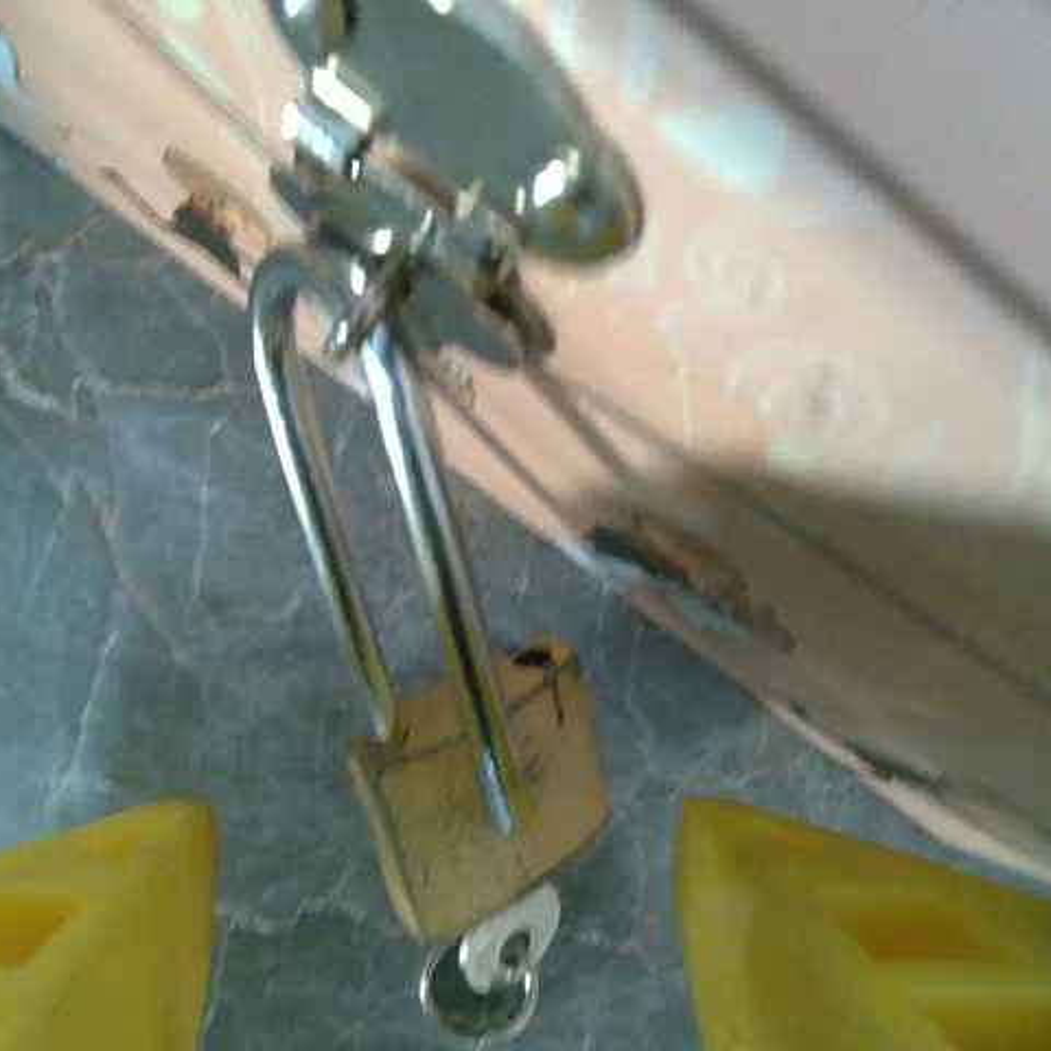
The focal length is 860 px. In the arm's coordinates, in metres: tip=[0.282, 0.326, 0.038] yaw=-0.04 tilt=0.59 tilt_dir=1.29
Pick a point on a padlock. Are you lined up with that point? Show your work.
Padlock: at (471, 800)
Going straight down, the gripper lands at: (443, 829)
Error right in the image: about 0.003 m
Error up in the image: about 0.003 m
Image right, in the arm's axes = (cos(yaw), sin(yaw)) = (cos(-0.04), sin(-0.04)) = (0.999, -0.040)
Image up, in the arm's axes = (-sin(yaw), cos(yaw)) = (0.040, 0.999)
Move = error right * image right + error up * image up = 0.003 * (0.999, -0.040) + 0.003 * (0.040, 0.999) = (0.003, 0.003) m
Target = tip + move = (0.282, 0.326) + (0.003, 0.003) = (0.285, 0.329) m
Length of the move = sqrt(0.003^2 + 0.003^2) = 0.004 m
Lined up (within 0.02 m)? 0.004 < 0.02, so yes
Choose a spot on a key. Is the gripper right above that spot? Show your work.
Key: at (487, 946)
Going straight down, the gripper lands at: (443, 829)
Error right in the image: about 0.008 m
Error up in the image: about -0.018 m
Image right, in the arm's axes = (cos(yaw), sin(yaw)) = (cos(-0.04), sin(-0.04)) = (0.999, -0.040)
Image up, in the arm's axes = (-sin(yaw), cos(yaw)) = (0.040, 0.999)
Move = error right * image right + error up * image up = 0.008 * (0.999, -0.040) + (-0.018) * (0.040, 0.999) = (0.007, -0.018) m
Target = tip + move = (0.282, 0.326) + (0.007, -0.018) = (0.289, 0.308) m
Length of the move = sqrt(0.007^2 + (-0.018)^2) = 0.019 m
Lined up (within 0.02 m)? 0.019 < 0.02, so yes
